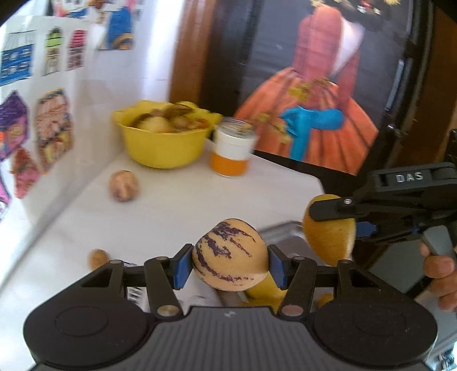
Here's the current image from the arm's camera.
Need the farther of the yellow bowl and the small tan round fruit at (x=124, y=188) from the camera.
the yellow bowl
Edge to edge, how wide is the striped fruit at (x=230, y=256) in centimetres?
approx. 5 centimeters
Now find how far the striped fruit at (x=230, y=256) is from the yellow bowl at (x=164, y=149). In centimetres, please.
approx. 28 centimeters
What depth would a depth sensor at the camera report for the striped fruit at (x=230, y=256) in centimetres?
approx. 12 centimeters
